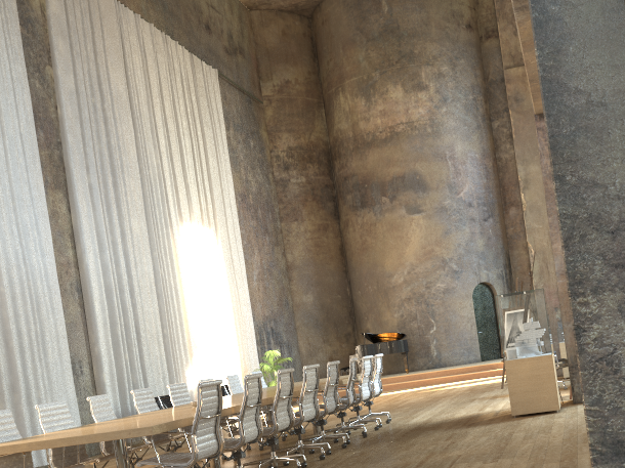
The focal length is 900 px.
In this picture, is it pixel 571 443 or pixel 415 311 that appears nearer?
pixel 571 443

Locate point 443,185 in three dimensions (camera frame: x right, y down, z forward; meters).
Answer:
(3.74, -1.36, 26.06)

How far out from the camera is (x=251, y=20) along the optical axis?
28.2 meters

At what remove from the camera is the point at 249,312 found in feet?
75.2

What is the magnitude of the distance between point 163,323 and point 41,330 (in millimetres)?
4193

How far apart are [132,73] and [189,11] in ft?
15.7

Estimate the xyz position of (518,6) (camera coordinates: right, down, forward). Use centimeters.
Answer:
(180, -195, 808)

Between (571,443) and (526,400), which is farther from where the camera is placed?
(526,400)

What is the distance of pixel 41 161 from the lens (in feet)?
51.2

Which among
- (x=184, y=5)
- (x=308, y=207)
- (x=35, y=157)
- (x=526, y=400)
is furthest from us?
(x=308, y=207)

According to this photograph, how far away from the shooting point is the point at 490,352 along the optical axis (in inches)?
1017

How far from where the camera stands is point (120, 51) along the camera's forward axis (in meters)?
18.9

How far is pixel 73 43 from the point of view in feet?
56.0

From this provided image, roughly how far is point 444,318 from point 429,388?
4.67m

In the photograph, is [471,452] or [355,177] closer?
[471,452]

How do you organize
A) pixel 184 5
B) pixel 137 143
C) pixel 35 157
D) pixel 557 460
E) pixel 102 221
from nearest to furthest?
pixel 557 460 → pixel 35 157 → pixel 102 221 → pixel 137 143 → pixel 184 5

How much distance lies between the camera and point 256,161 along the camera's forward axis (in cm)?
2627

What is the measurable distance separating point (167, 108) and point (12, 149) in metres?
6.33

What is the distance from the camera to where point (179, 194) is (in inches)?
794

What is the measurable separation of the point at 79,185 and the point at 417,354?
12431mm

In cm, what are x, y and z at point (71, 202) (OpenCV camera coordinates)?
(-410, -49, 1611)

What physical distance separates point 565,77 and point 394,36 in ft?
74.9

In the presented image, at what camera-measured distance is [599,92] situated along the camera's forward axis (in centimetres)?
434
